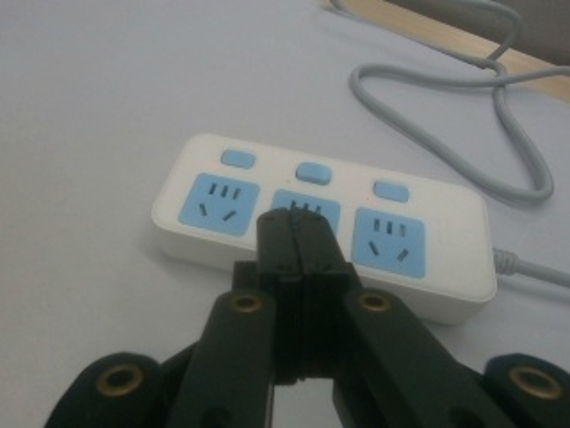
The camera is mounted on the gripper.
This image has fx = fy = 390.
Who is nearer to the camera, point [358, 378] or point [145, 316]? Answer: Point [358, 378].
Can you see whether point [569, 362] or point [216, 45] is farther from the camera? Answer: Point [216, 45].
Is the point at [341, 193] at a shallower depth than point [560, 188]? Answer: Yes.
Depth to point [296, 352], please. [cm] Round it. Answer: About 8 cm.
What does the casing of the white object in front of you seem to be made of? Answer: Hard plastic
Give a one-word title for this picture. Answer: Electricity
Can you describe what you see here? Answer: Behind my closed black gripper, a white power strip with blue sockets and switches lies on a pale surface, with a grey cable curving away from it.
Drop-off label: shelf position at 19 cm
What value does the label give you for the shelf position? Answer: The label gives a shelf position of 19 cm.
